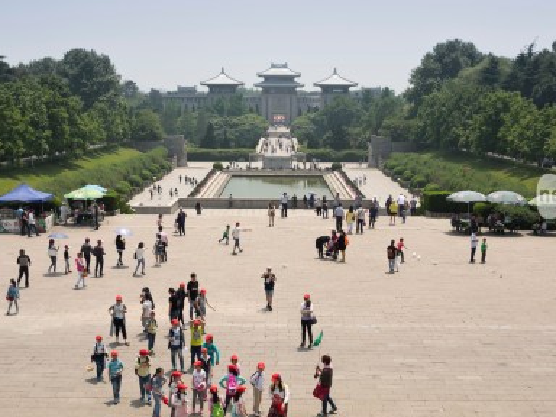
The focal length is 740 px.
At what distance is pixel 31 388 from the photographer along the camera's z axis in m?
12.8

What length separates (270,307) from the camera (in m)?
17.8

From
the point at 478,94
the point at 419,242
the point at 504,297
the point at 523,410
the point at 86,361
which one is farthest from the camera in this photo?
the point at 478,94

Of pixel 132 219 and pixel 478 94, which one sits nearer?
pixel 132 219

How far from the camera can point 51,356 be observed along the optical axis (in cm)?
1435

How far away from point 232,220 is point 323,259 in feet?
31.5

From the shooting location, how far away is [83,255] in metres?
21.4

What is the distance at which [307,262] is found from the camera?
2353cm

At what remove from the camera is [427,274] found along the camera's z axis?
21944 mm

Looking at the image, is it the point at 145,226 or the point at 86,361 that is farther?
the point at 145,226

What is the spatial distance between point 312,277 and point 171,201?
1065 inches

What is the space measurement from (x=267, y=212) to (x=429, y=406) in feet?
87.7

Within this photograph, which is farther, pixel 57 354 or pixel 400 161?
pixel 400 161

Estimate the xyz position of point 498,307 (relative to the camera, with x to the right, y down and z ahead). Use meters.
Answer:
(5.41, 2.43, 18.19)

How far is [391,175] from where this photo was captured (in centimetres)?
6702

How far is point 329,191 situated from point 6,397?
1972 inches

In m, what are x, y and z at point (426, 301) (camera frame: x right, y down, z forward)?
(3.74, 2.35, 18.69)

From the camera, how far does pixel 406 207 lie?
106 ft

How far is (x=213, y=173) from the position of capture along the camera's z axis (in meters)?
72.8

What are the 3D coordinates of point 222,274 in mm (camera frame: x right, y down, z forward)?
(-1618, 1910, 21537)

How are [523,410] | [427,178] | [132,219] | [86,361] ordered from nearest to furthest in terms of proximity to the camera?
[523,410]
[86,361]
[132,219]
[427,178]

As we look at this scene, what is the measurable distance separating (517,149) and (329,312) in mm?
40738

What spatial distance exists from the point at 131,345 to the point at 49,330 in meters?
2.20
